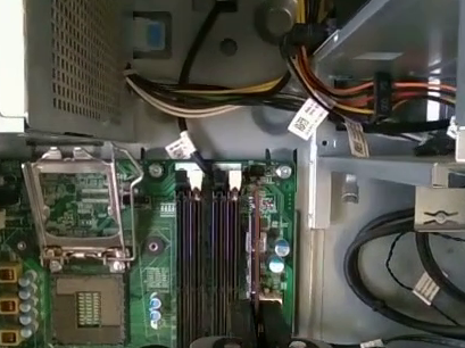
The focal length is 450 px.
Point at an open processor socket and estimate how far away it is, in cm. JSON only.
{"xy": [82, 305], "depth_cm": 25.8}
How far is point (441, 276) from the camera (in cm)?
24.2
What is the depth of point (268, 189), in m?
0.26
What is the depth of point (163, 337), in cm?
26.2
